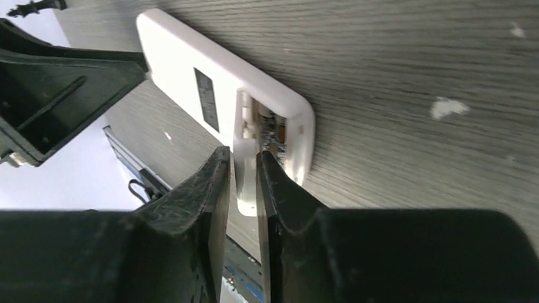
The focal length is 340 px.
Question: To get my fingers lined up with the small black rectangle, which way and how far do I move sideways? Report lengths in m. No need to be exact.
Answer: 0.02 m left

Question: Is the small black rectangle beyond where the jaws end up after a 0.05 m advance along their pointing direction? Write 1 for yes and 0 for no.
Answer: 0

